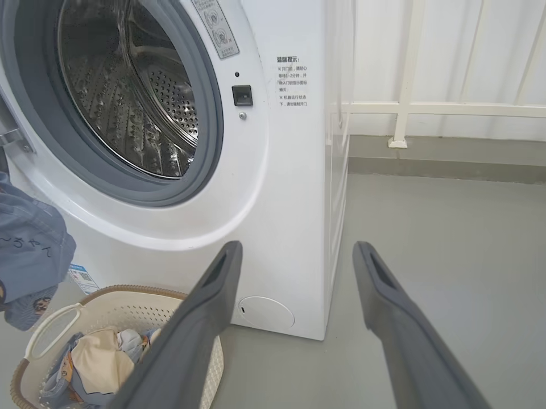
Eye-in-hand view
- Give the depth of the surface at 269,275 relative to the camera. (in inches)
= 16.9
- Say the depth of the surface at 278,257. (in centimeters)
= 40.1
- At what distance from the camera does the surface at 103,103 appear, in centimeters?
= 56.1
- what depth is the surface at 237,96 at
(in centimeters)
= 30.4
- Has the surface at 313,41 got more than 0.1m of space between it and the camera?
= yep
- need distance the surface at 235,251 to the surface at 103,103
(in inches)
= 23.8
